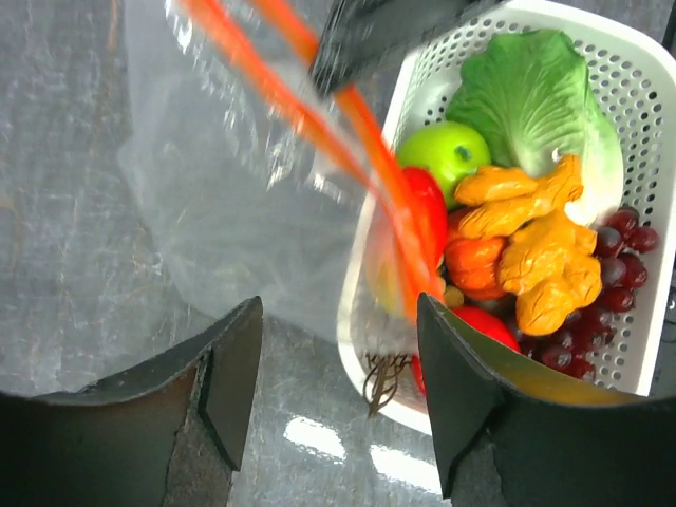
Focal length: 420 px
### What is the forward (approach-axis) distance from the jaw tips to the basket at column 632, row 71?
Still 27.3 centimeters.

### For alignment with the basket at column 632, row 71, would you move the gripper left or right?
Right, I think.

